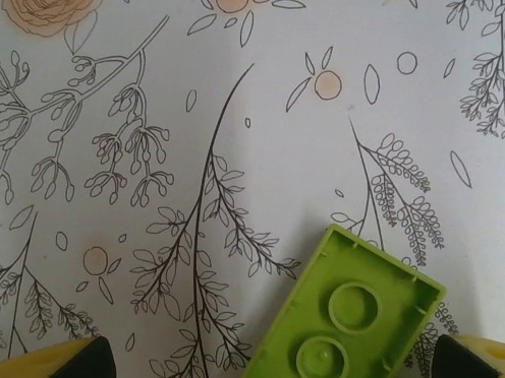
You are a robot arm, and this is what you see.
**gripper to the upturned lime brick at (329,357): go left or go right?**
Right

